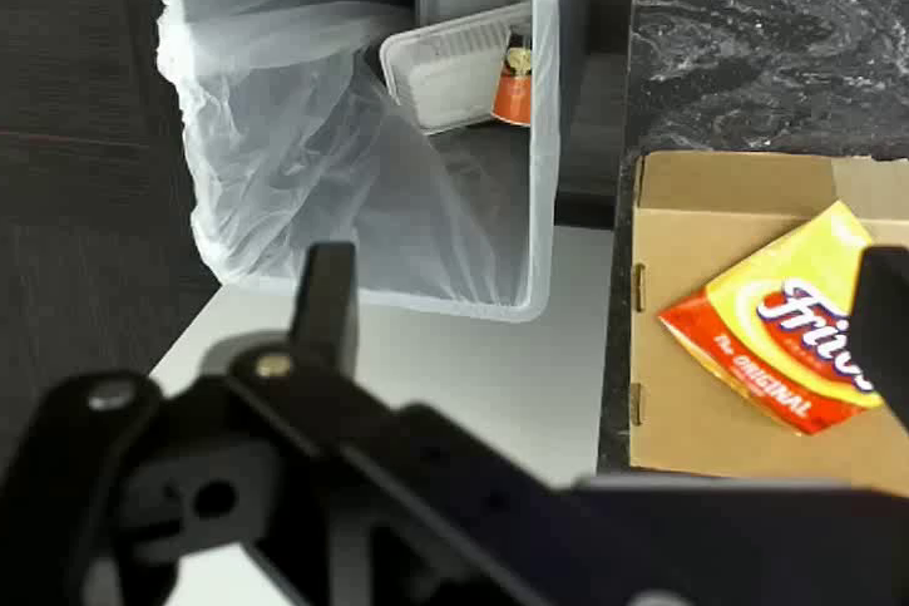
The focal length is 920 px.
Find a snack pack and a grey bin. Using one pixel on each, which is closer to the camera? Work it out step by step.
Snack pack: pixel (761, 325), depth ≈ 57.0 cm
Grey bin: pixel (315, 164), depth ≈ 106.6 cm
Depths: 57.0 < 106.6
Closer to the camera: snack pack
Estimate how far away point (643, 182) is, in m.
0.61
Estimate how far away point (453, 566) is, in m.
0.08
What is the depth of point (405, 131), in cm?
113.5
